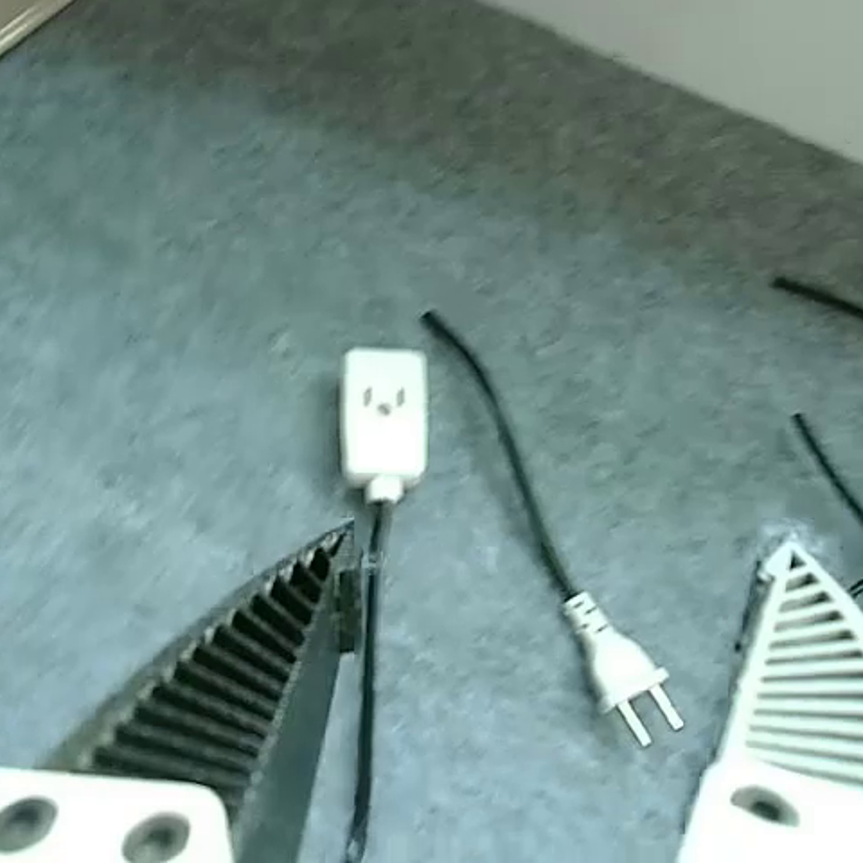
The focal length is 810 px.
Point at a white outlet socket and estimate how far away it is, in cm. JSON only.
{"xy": [382, 416], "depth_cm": 28.5}
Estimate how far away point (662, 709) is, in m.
0.273
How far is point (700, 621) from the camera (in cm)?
28.8
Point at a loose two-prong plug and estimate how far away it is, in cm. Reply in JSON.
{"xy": [622, 666], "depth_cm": 26.9}
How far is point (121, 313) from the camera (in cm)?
31.6
